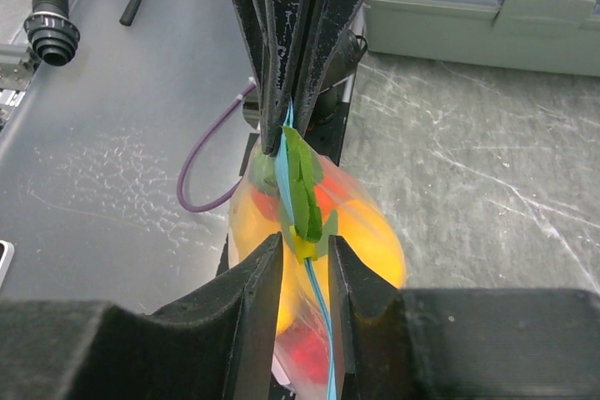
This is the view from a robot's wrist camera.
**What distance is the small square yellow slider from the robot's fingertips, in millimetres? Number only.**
2

